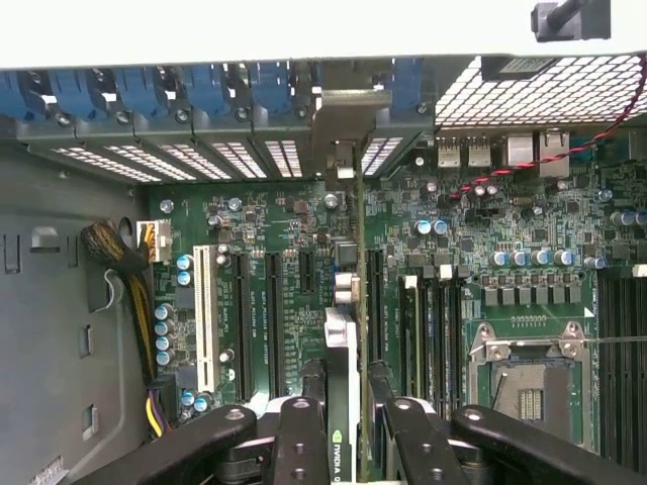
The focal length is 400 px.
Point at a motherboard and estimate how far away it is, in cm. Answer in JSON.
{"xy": [497, 283], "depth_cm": 24.6}
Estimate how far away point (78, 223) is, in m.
0.183
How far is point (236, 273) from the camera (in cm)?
24.4
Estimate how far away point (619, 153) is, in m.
0.233
